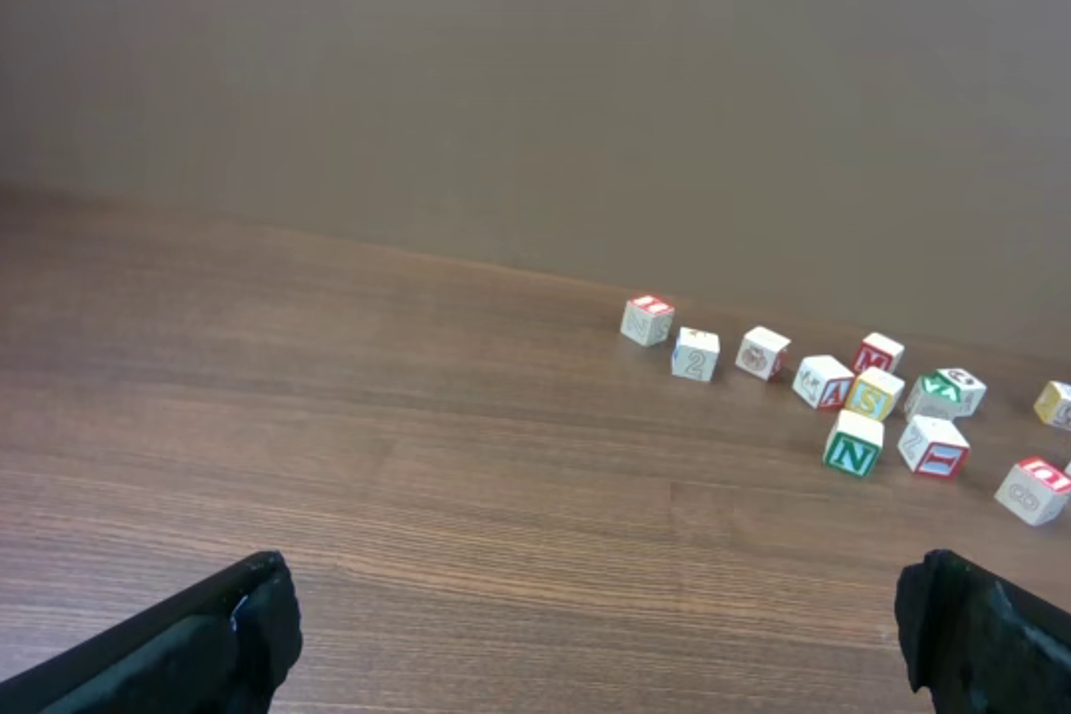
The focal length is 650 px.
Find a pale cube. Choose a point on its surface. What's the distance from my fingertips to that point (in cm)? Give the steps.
Where the fingertips would meet: at (602, 586), depth ≈ 9.5 cm
Pale cube: at (826, 377), depth ≈ 49.3 cm
Forward = object depth − fingertip depth = 49.3 − 9.5 = 39.8 cm
Right of the fingertips ≈ 16.7 cm
Down from the fingertips ≈ -1.9 cm
Total distance = √(forward² + right² + down²) = √(39.8² + 16.7² + (-1.9)²) = 43.2 cm
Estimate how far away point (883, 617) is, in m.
0.331
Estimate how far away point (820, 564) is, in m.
0.357
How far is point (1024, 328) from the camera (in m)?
0.670
